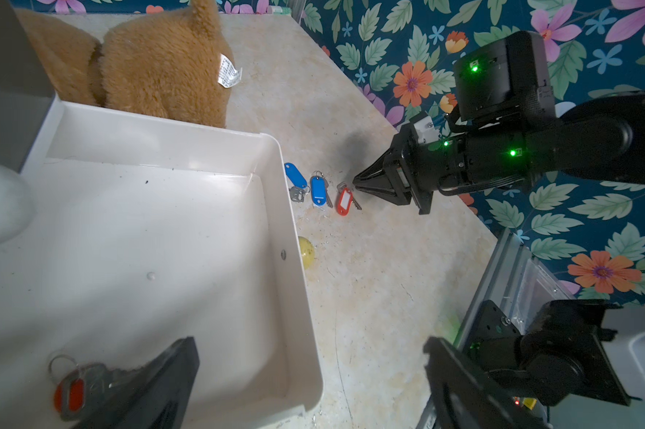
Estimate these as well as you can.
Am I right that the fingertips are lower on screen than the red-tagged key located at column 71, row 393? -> No.
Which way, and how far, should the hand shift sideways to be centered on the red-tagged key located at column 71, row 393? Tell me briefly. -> Should be 139 mm left.
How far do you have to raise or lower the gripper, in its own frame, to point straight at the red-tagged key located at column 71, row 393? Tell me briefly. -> 61 mm down relative to the gripper axis.
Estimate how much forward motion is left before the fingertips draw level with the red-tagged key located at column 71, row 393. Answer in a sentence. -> The red-tagged key located at column 71, row 393 is 18 mm ahead.
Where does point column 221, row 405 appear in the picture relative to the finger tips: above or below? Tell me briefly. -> Point column 221, row 405 appears below the finger tips in the picture.
